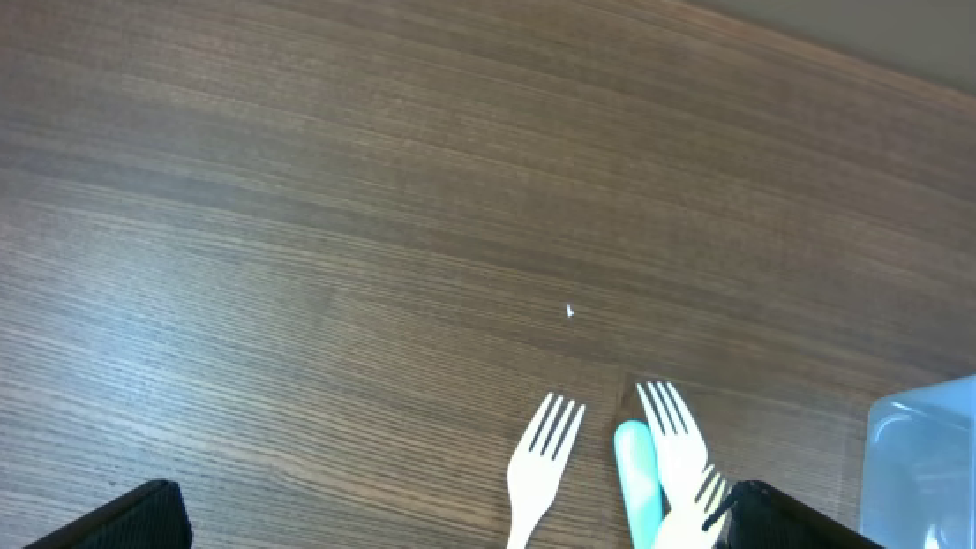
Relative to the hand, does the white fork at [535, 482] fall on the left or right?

Right.

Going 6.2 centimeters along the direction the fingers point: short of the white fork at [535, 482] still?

Yes.

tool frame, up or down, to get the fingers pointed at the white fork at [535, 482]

Down.

